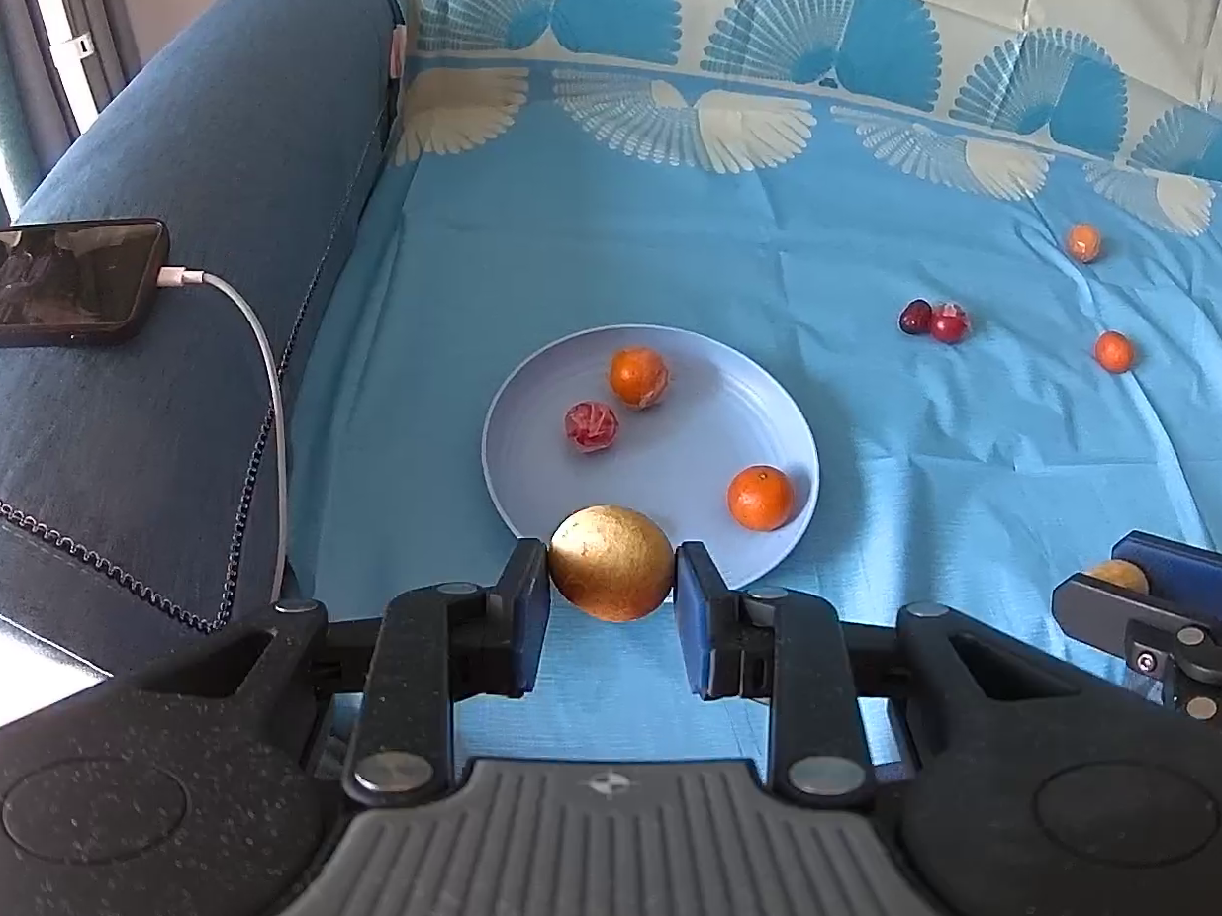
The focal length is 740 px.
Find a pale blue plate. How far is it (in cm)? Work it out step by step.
Location: (726, 417)
Endpoints: (490, 408), (819, 483)
Span in the image = √((819 - 490)² + (483 - 408)²) = 337 px
Physical span ≈ 20.3 cm
Depth = focal length · physical span / span in the image = 740 · 20.3 / 337 = 44.6 cm
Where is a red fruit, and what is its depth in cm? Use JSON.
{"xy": [589, 421], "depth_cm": 43.7}
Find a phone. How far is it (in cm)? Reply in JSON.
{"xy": [40, 284], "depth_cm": 27.6}
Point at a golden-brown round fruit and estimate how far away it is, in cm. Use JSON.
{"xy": [611, 560], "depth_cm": 14.3}
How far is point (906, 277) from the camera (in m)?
0.594
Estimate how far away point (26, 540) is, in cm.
21.8
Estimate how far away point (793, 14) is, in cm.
69.3
